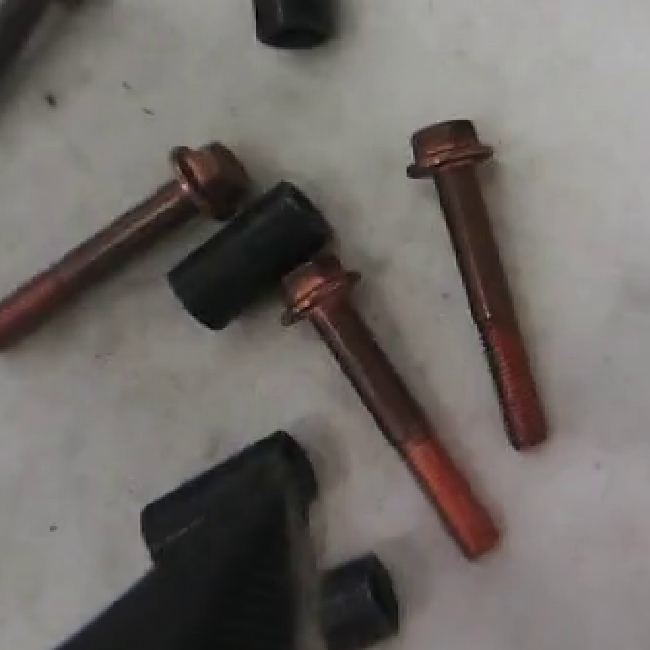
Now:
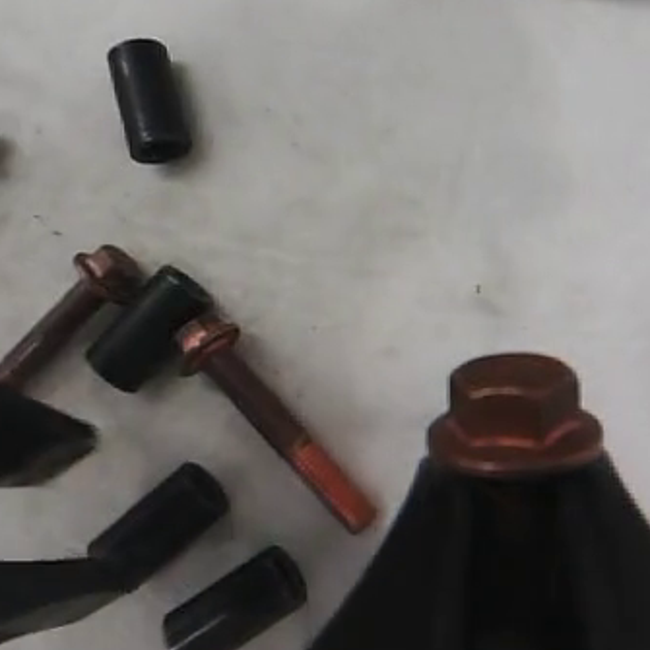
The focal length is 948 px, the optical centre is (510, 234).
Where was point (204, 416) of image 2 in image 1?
[303, 373]
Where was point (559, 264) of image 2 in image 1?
out of view
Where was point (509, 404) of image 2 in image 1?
moved
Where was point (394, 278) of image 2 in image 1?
[562, 246]
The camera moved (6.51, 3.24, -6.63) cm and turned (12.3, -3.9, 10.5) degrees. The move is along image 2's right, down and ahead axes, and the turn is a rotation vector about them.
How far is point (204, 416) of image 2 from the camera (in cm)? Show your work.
In image 1: (303, 373)
Lens distortion: small
Without the rotation = (303, 373) rotated by (-12.3, 3.9, -10.5) degrees = (408, 619)
Disparity in x = 408 - 204 = 204 px
Pixels from centre = 408 - 510 = -102 px
Depth = (focal length * move right - pixels from centre * move ahead) / disparity = (948 * 6.51 - (-102) * (-6.63)) / 204 = (6171.48 - 676.26) / 204 = 5495.22 / 204 = 26.9 cm
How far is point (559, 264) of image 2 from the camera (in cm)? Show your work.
In image 1: out of view, so can't triangulate
Estimated depth ~ 27.1 cm
